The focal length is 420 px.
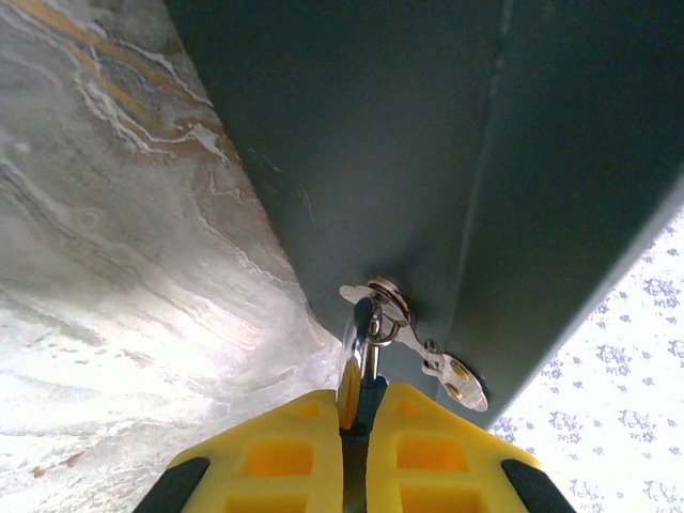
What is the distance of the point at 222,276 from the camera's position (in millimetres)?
119

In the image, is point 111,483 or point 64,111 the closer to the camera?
point 64,111

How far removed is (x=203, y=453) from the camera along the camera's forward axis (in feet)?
0.211

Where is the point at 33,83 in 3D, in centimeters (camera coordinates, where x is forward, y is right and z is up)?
(6.1, -4.5, 2.5)

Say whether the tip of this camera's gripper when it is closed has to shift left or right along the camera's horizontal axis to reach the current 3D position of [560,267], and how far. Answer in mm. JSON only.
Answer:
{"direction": "right", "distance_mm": 27}

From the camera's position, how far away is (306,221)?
0.323 ft

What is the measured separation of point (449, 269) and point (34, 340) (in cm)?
8.3

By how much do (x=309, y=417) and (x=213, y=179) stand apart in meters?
0.057

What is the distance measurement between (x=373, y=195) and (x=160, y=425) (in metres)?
0.114

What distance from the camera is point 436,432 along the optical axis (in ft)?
0.232

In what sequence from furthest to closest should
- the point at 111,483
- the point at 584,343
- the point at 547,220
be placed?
the point at 584,343, the point at 111,483, the point at 547,220

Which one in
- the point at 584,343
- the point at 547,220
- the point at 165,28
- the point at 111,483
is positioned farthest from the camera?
the point at 584,343

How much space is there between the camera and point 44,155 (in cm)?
6.7

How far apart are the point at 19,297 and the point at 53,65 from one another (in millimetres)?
43

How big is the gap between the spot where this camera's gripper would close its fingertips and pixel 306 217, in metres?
0.045

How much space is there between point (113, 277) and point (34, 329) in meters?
0.017

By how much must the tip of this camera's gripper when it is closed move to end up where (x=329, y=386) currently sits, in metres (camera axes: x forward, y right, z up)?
(0.160, -0.008, -0.044)

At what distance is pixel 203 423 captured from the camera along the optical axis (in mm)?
159

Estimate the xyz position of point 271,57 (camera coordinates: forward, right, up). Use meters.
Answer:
(0.061, -0.010, 0.029)

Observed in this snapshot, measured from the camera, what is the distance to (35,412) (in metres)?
0.095

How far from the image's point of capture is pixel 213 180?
0.097 metres

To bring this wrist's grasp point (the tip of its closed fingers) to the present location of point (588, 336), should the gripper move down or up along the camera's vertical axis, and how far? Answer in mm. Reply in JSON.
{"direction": "down", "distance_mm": 76}

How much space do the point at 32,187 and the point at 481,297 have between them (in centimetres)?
7.7

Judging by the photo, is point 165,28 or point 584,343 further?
point 584,343

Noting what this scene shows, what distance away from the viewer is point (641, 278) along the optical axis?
1.916 feet

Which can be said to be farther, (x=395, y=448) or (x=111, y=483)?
(x=111, y=483)

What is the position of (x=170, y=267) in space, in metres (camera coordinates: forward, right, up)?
(0.102, -0.041, -0.003)
